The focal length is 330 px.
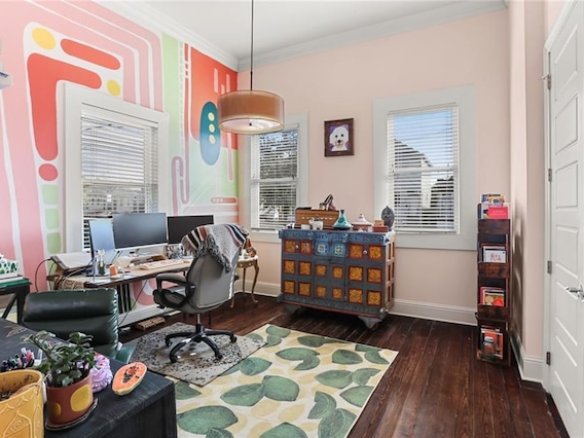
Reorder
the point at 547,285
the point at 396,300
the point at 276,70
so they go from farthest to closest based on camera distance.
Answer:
the point at 276,70 → the point at 396,300 → the point at 547,285

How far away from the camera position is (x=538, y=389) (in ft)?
7.40

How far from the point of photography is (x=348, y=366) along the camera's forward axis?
8.70 feet

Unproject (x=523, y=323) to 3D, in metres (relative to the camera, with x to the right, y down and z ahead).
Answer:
(1.80, 0.81, 2.48)

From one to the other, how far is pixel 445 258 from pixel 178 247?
120 inches

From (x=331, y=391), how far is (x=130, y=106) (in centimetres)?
340

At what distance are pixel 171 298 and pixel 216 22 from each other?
321 centimetres

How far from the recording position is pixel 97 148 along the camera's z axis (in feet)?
11.1

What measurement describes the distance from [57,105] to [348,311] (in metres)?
3.43

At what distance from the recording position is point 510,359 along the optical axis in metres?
2.63

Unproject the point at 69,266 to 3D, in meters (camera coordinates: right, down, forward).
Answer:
(-1.92, 0.41, 2.88)

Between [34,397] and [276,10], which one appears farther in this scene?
[276,10]

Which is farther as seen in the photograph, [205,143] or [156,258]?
[205,143]

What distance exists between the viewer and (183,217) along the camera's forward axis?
12.8ft

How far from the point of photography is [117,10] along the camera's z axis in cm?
344

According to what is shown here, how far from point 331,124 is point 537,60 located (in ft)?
7.57

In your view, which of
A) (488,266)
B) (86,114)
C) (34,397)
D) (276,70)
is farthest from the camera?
(276,70)

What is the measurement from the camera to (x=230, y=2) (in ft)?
11.5

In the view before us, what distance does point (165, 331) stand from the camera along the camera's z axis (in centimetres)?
345

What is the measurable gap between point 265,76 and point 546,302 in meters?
4.27

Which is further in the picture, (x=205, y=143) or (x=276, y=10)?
(x=205, y=143)

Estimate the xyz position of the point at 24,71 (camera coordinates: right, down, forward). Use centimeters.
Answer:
(-220, -121, 276)

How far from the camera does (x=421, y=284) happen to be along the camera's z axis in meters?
3.76
